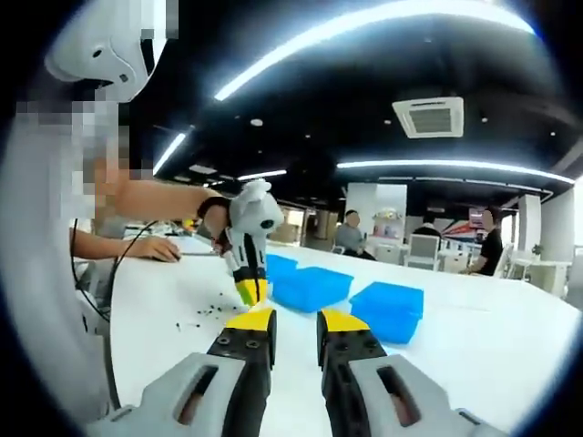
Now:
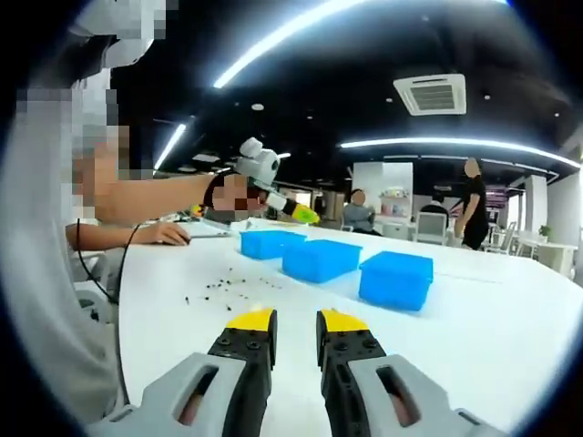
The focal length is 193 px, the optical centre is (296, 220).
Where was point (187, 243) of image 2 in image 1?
[177, 260]
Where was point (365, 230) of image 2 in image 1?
[356, 252]
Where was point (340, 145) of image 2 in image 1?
[336, 165]
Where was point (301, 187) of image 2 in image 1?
[294, 204]
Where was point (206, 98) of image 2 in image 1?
[207, 109]
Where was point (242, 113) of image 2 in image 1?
[242, 127]
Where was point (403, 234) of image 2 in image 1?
[394, 256]
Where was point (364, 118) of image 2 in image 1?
[361, 139]
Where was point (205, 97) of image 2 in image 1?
[206, 108]
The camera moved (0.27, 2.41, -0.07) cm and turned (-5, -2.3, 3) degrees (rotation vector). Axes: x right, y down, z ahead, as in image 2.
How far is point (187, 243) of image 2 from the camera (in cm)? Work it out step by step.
In image 1: (177, 260)
Lens distortion: too large to triangulate
Depth by eye ≈ 52.1 cm
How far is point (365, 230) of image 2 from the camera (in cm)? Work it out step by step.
In image 1: (356, 252)
Lens distortion: small
With the camera's turn undone = (356, 252) rotated by (5, 2.3, -3) degrees = (365, 232)
Shift in y = 232 - 230 = 2 px, too small to triangulate
Depth by eye ≈ 267.3 cm
